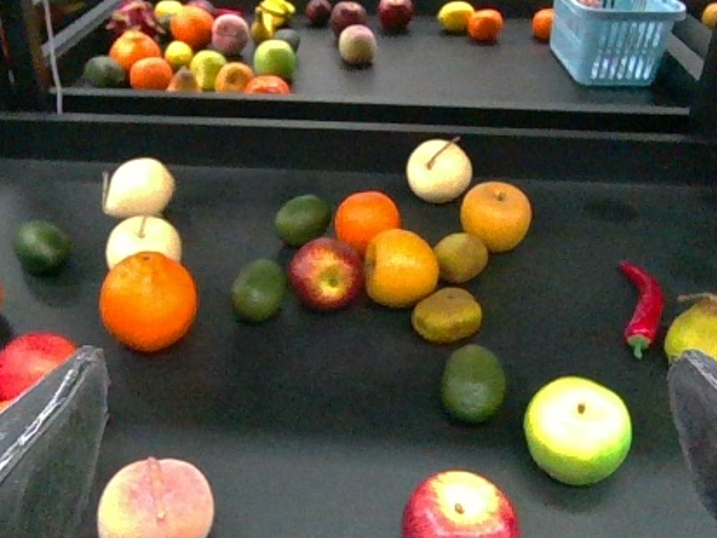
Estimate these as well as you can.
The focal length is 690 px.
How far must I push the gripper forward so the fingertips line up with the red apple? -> Around 21.9 cm.
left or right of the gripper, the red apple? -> Right.
